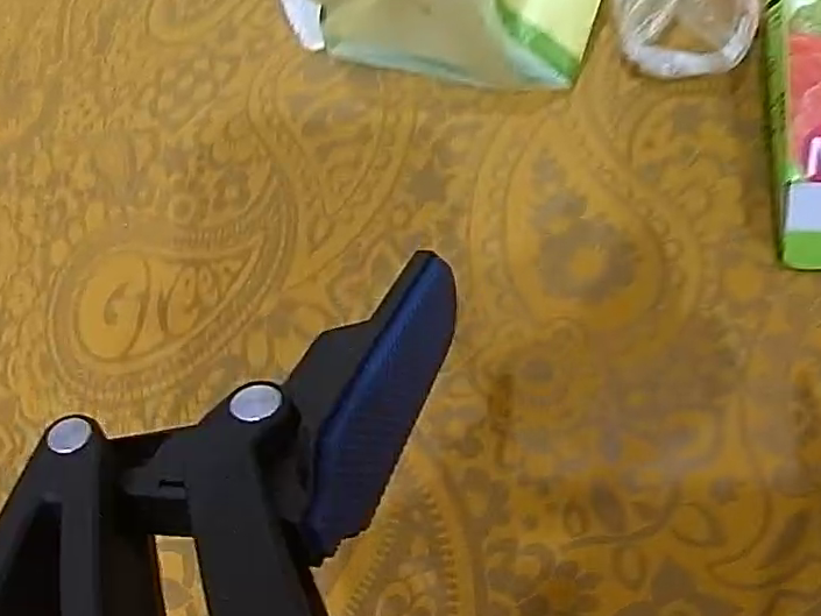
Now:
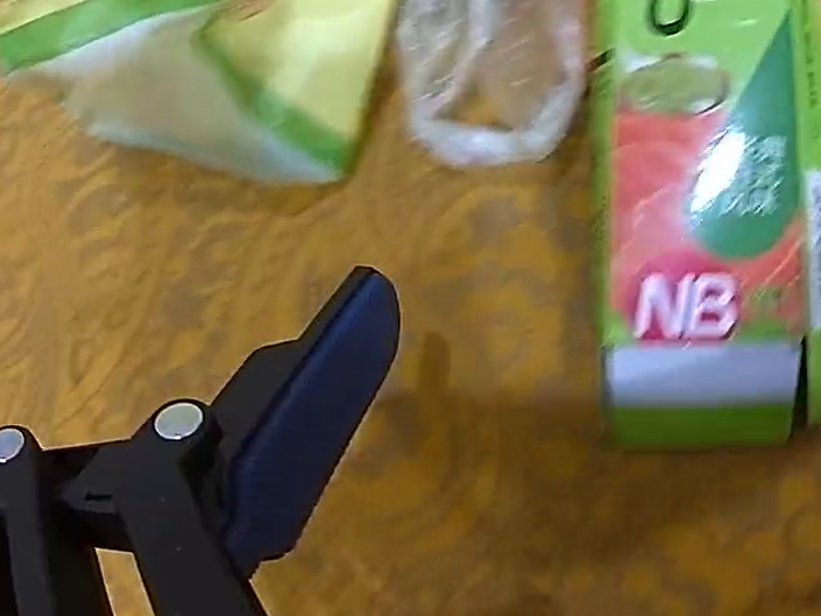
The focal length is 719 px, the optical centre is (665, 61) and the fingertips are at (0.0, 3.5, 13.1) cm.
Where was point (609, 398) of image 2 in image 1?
[785, 224]
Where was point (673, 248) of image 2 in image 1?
out of view
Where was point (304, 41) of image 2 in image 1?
out of view
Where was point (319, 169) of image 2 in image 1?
[557, 77]
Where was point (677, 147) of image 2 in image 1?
out of view
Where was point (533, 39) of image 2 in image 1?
out of view
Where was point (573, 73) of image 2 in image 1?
[752, 12]
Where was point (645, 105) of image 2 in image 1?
[808, 29]
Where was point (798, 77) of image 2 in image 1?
out of view
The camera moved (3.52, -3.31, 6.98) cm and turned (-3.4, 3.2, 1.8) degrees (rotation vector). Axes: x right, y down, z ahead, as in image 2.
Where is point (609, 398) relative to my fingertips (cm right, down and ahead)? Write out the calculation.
In image 1: (785, 224)
Lens distortion: too large to triangulate
Estimated depth ≈ 13.1 cm
Right of the camera ≈ -1.1 cm
Down from the camera ≈ 6.7 cm
From the fingertips = (right, down, depth) − fingertips = (-1.1, 6.7, 13.1) − (0.0, 3.5, 13.1) = (-1.1, 3.2, 0.0) cm
If I closed now, would that point be between the fingertips? no
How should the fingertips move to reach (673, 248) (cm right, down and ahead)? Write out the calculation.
In image 1: out of view, so can't triangulate
Estimated depth ≈ 13.7 cm
Right of the camera = (x − centre x) × depth / focal length = (673 − 665) × 13.7 / 719 = 0.2 cm
Down from the camera = (y − centre y) × depth / focal length = (248 − 61) × 13.7 / 719 = 3.6 cm
From the fingertips = (right, down, depth) − fingertips = (0.2, 3.6, 13.7) − (0.0, 3.5, 13.1) = (0.2, 0.1, 0.6) cm
If I closed now, would that point be between the fingertips? maybe
